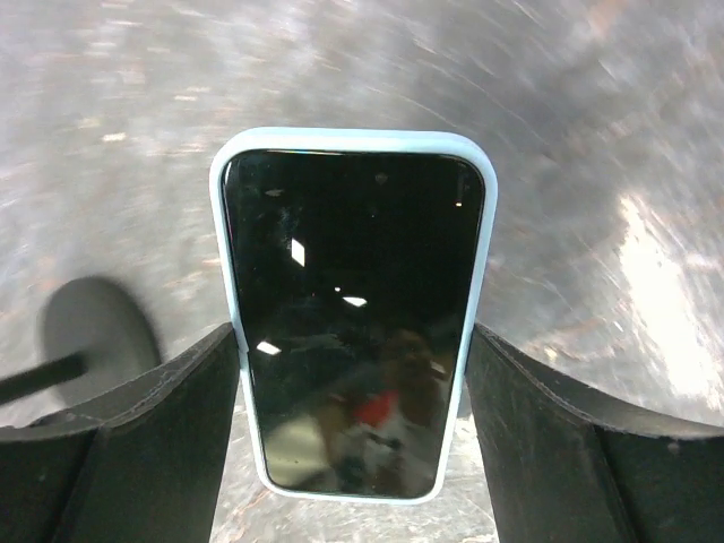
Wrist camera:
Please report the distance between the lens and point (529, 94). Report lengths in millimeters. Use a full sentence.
The range from the camera to point (529, 94) is 175 millimeters.
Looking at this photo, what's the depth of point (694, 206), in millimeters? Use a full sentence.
Along the camera's viewing axis, point (694, 206) is 158 millimeters out.
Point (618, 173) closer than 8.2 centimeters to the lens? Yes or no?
No
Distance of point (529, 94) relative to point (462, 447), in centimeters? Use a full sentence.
In the real scene, point (462, 447) and point (529, 94) are separated by 16.0 centimeters, point to point.
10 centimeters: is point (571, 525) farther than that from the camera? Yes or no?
No
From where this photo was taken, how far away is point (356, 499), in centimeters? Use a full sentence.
Relative to the camera, point (356, 499) sits at a depth of 18.0 centimeters.
